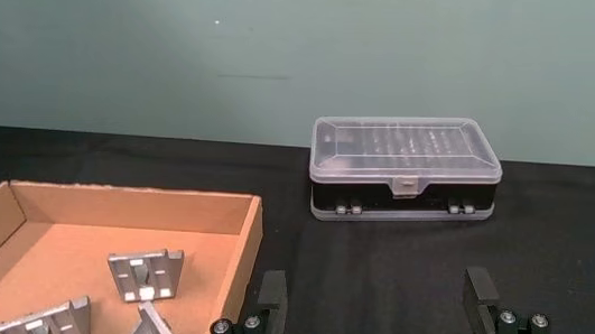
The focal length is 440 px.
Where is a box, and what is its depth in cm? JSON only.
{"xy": [379, 168], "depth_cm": 35.1}
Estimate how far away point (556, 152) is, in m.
0.746
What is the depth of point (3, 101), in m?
0.803
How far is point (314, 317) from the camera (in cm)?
29.3
